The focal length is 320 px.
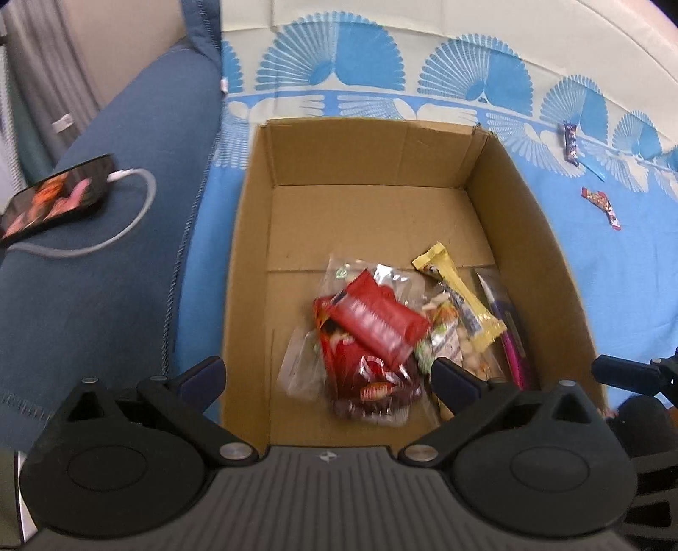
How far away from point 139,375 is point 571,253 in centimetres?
57.8

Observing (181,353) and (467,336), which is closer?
(467,336)

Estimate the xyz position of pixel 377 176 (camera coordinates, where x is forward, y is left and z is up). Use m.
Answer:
(0.390, -0.060, 0.139)

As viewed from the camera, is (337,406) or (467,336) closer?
(337,406)

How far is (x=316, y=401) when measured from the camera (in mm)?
266

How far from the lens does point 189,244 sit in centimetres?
37.6

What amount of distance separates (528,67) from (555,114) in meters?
0.136

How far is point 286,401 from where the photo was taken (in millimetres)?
266

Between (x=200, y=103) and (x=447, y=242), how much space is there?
1.356 ft

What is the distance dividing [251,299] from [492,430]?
22.4cm

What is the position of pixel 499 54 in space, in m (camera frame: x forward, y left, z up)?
(0.437, -0.336, 0.458)

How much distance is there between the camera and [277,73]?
46.6cm

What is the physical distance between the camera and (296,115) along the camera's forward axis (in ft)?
1.614

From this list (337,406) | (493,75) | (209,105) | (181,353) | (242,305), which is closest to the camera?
(242,305)

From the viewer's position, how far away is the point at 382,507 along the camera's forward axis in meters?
0.044

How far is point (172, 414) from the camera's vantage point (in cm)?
7.0

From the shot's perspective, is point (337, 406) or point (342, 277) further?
point (342, 277)

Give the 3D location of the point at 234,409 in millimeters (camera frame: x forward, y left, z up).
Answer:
(183, 62, -80)

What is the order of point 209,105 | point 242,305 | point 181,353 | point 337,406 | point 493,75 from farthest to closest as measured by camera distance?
point 493,75 > point 209,105 > point 181,353 > point 337,406 > point 242,305

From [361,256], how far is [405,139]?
0.151 meters

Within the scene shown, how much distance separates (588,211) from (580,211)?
0.027 meters

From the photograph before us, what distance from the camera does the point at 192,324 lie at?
0.332 meters

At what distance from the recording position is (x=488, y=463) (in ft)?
0.169
